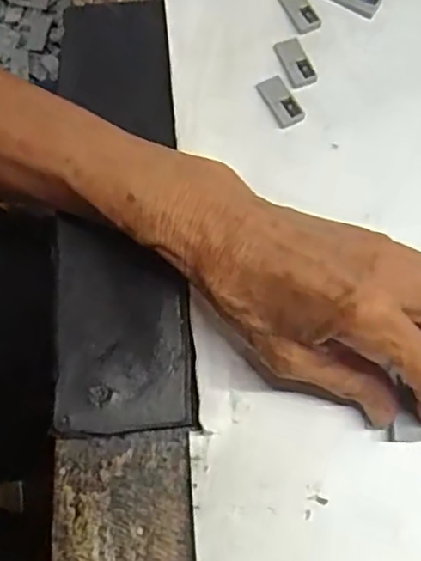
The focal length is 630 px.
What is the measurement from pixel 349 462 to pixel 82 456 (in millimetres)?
111

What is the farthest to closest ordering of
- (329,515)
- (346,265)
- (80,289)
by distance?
(80,289) > (329,515) > (346,265)

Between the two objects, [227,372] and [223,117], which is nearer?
[227,372]

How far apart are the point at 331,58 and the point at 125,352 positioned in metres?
0.19

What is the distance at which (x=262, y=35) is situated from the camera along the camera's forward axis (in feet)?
1.07

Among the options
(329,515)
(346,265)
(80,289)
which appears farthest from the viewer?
(80,289)

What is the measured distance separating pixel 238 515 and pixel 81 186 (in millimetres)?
145

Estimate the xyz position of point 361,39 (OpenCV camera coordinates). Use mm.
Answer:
(83, -132, 330)

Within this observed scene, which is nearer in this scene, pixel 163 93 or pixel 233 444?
pixel 233 444

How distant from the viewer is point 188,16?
325 mm

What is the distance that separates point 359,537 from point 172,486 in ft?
0.26

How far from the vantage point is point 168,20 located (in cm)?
32.0

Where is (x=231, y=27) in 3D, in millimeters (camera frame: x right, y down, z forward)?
(11, -137, 328)

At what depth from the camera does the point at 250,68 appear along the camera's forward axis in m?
0.32

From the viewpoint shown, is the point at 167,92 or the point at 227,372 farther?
the point at 167,92

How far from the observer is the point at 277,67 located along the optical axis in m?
0.32

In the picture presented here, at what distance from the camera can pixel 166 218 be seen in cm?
24.1

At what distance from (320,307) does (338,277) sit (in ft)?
0.04

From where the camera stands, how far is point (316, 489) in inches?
10.29

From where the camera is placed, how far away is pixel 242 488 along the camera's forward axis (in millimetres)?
263

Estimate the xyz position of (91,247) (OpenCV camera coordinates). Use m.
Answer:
(-0.054, -0.015, 0.289)

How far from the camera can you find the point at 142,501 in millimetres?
269

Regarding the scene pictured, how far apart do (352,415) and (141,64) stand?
0.646 feet
